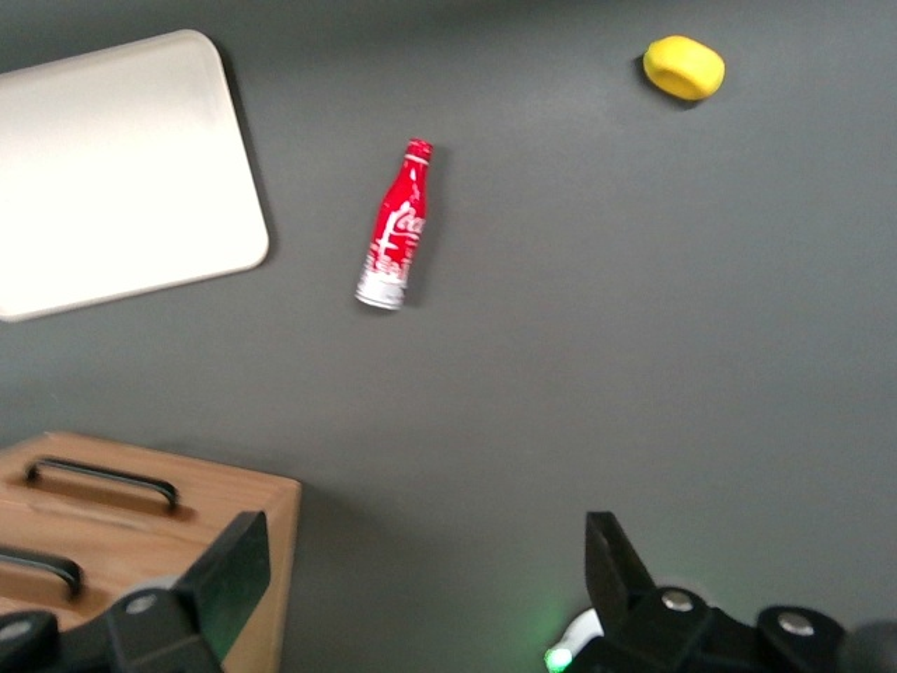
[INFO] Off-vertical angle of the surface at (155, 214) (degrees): 89°
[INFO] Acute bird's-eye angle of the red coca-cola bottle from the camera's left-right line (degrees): 75°
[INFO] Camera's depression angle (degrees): 80°
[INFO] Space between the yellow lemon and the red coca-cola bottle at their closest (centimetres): 24 cm
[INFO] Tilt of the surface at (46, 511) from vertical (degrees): 3°
